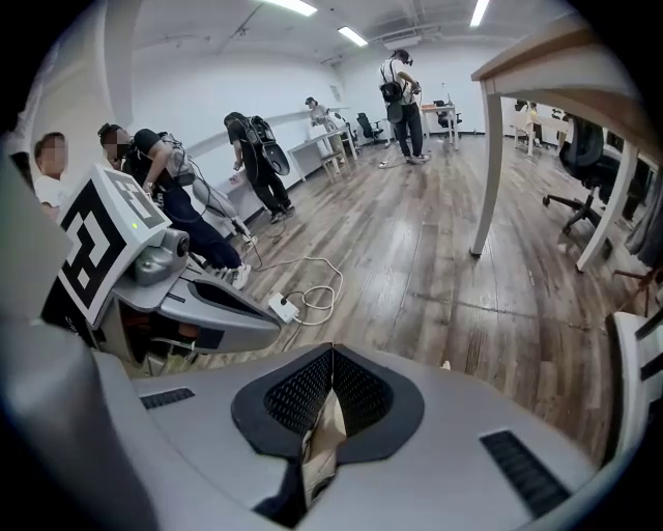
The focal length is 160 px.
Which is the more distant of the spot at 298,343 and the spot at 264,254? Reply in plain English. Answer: The spot at 264,254.
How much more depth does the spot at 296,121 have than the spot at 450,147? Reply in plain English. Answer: Depth difference is 0.40 m.
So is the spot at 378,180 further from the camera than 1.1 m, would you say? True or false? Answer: true
